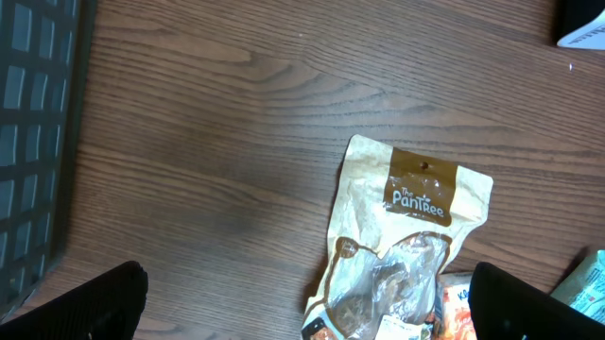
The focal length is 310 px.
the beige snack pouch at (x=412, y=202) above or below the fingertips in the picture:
Above.
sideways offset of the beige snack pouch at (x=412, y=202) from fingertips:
Right: 10.3cm.
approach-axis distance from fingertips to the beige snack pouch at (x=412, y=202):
17.6cm.
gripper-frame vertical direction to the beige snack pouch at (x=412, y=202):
Down.
